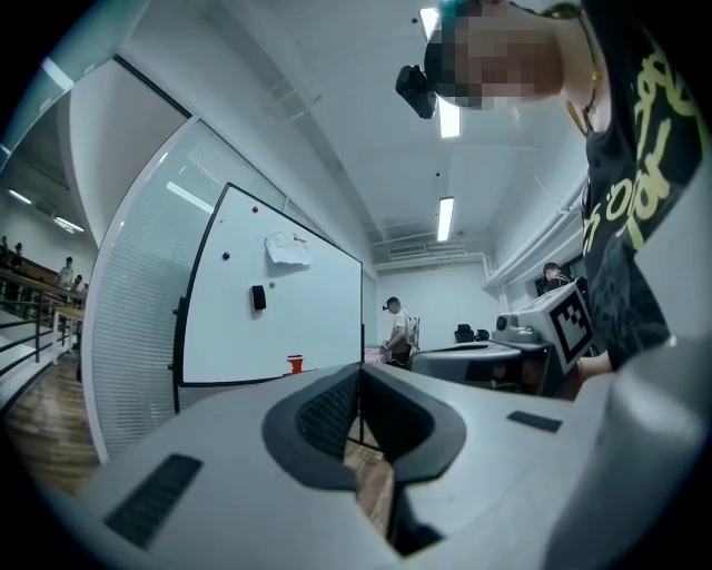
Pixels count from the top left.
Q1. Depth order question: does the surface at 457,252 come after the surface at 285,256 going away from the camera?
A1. yes

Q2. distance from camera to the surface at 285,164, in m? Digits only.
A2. 1.7

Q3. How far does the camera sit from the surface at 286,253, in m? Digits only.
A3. 0.9

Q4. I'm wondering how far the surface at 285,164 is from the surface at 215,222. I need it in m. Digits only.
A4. 1.6

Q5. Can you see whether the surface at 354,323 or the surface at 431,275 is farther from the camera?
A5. surface at 431,275

